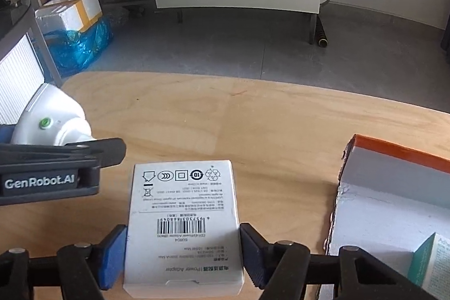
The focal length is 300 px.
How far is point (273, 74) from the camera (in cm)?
96.1
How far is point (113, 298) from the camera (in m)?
0.18
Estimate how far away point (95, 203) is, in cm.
23.4
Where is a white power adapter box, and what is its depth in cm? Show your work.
Location: (182, 248)
Edges: (128, 231), (239, 228)
Size in pixels = sqrt((239 - 128)**2 + (231 - 228)**2) = 111 px
Real size ~ 4.8 cm
Depth = focal length * real size / size in pixels = 300 * 4.8 / 111 = 13.0 cm
